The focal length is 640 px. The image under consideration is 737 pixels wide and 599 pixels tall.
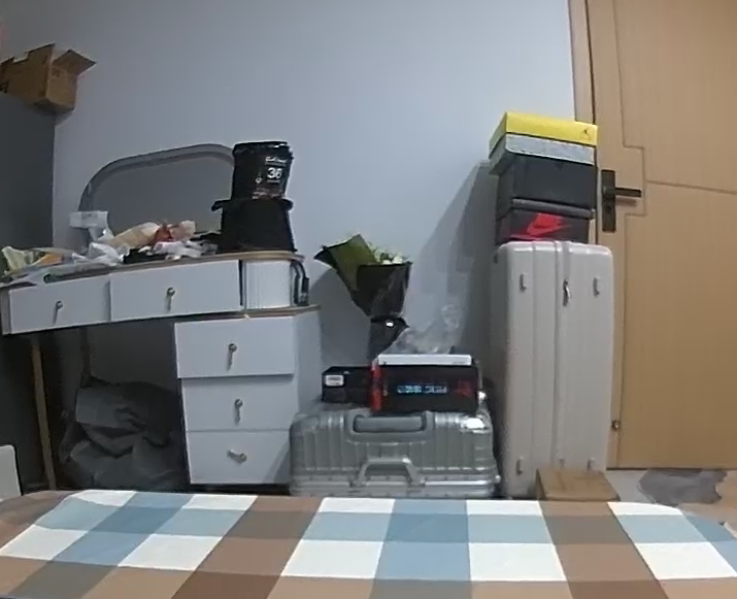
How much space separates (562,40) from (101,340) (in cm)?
193.0

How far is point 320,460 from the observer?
4.675ft

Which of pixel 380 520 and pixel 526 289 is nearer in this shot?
pixel 380 520

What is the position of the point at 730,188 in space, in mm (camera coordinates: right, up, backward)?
(1252, 476, -1996)

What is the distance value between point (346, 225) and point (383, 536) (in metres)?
1.73

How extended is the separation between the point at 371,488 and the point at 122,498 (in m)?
0.90

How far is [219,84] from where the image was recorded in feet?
7.11

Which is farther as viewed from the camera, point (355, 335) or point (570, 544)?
point (355, 335)

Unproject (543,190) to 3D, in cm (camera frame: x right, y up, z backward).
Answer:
(46.5, 31.4, -168.1)

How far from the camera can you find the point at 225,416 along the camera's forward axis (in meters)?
1.71

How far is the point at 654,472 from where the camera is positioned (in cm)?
200.7

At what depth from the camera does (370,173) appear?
2.12 meters

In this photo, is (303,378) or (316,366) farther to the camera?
(316,366)

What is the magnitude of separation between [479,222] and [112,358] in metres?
1.36

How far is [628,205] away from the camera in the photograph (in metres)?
2.04

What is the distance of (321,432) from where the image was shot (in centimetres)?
142.6

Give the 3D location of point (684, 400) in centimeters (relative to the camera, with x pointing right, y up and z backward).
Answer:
(111.3, -30.6, -202.9)

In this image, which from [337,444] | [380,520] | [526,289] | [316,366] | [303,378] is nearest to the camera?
[380,520]

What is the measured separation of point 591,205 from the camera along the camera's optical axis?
5.502 ft

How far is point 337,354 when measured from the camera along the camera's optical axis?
2080 mm

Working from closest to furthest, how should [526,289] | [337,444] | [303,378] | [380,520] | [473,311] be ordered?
[380,520], [337,444], [526,289], [303,378], [473,311]

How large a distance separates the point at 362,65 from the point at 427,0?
341mm

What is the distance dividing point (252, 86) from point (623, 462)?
185.9 cm
